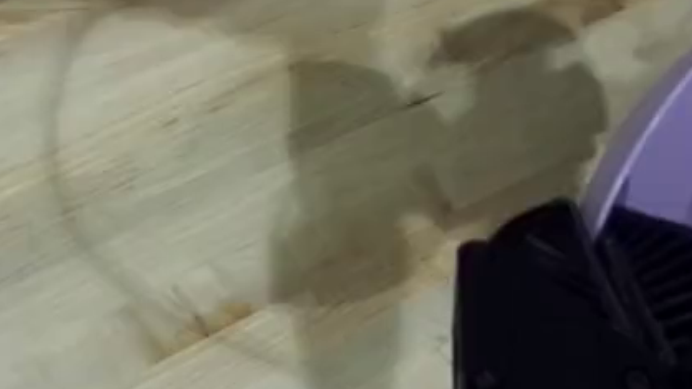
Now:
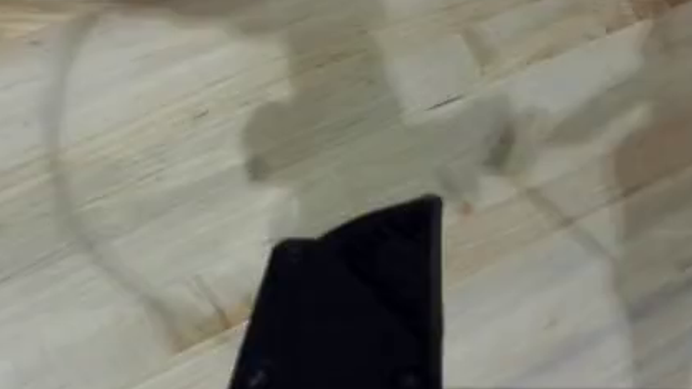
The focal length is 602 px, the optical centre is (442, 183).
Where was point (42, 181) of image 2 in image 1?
[11, 194]
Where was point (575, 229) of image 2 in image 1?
hidden
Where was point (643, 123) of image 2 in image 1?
[623, 115]
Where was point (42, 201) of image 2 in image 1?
[12, 214]
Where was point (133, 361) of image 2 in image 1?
[112, 372]
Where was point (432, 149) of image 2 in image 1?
[409, 149]
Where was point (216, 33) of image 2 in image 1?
[183, 39]
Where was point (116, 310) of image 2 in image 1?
[93, 321]
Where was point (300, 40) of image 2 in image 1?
[269, 43]
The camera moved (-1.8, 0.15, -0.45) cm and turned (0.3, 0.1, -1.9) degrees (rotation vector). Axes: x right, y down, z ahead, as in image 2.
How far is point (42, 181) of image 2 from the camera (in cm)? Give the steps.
In image 1: (11, 194)
Lens distortion: small
With the camera's turn undone = (11, 194) rotated by (-0.3, -0.1, 1.9) degrees = (9, 183)
Parallax in x = 9 − 42 = -33 px
Pixels from centre = 9 − 442 = -433 px
Depth = (focal length × move right − pixels from centre × move ahead) / parallax = (602 × (-1.8) − (-433) × (-0.45)) / (-33) = (-1083.6 − 194.85) / (-33) = -1278.45 / (-33) = 38.7 cm
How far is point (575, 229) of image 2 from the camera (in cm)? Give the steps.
In image 1: hidden, so can't triangulate
Estimated depth ≈ 51.3 cm
